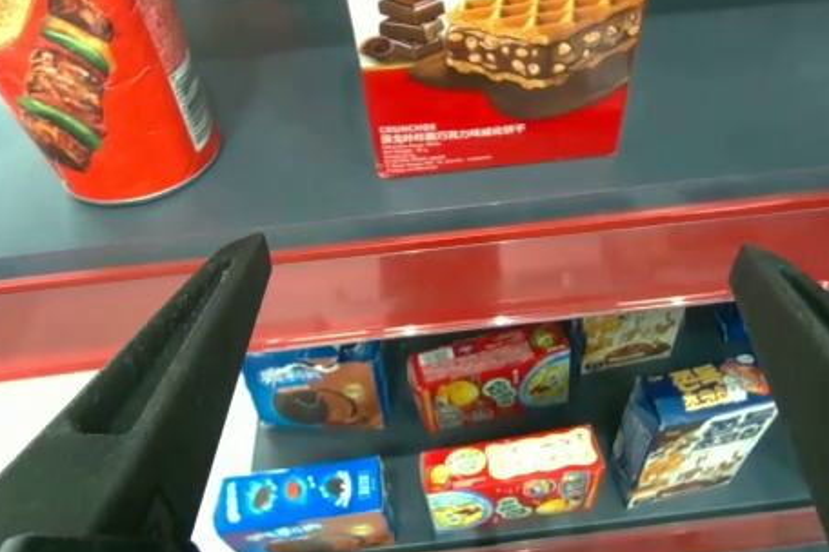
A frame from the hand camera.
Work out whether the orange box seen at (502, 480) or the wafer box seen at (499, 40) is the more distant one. the orange box
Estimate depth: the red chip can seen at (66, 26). 181 millimetres
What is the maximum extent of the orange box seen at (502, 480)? 140 millimetres
